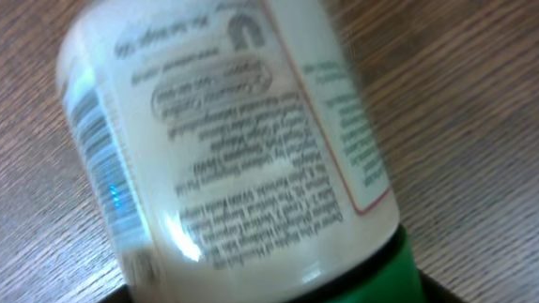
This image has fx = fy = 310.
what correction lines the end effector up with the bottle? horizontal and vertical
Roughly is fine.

Left by 1 cm, then up by 5 cm

